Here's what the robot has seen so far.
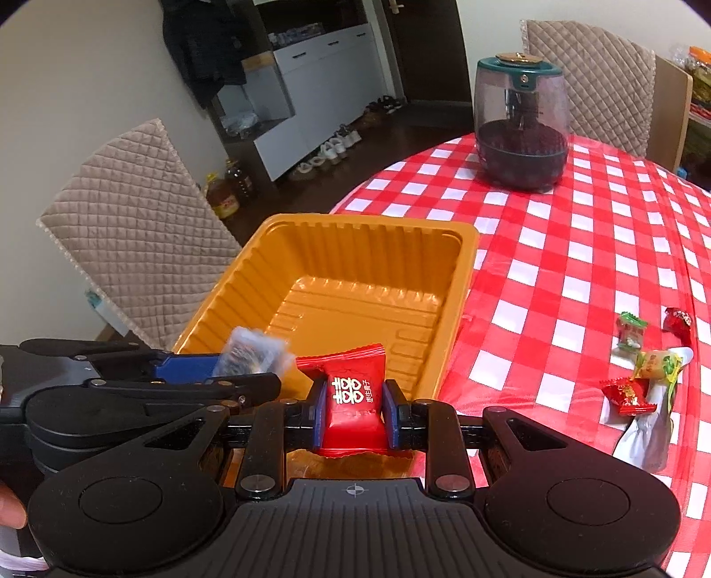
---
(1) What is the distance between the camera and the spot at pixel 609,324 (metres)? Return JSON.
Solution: {"value_m": 0.233}
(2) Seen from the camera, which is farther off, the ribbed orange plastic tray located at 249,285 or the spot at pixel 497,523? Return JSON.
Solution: {"value": "ribbed orange plastic tray located at 249,285"}
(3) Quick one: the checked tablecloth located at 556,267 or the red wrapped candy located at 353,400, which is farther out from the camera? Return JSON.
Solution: {"value": "checked tablecloth"}
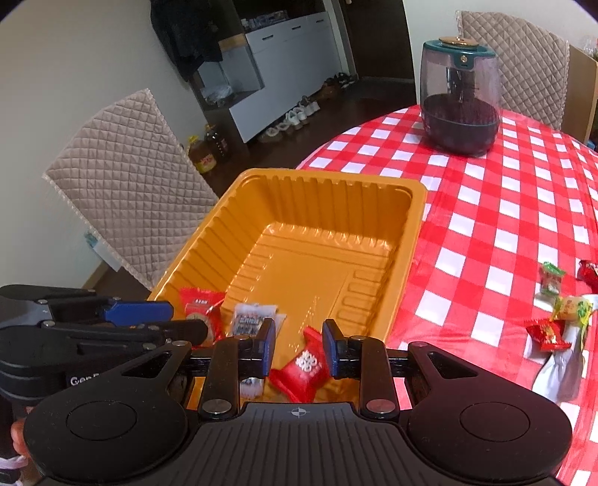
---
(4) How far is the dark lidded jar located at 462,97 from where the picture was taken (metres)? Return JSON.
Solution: {"value_m": 0.275}
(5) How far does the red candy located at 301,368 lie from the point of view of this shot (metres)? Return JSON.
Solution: {"value_m": 0.200}
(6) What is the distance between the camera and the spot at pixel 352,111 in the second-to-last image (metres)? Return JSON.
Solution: {"value_m": 2.407}
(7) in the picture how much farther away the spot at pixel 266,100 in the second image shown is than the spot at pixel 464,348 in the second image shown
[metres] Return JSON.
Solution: {"value_m": 1.798}
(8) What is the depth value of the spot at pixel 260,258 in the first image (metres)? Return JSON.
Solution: {"value_m": 0.322}
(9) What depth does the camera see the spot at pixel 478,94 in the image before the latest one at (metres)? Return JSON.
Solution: {"value_m": 0.321}
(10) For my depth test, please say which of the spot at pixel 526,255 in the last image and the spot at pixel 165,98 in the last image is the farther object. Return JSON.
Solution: {"value": "spot at pixel 165,98 in the last image"}
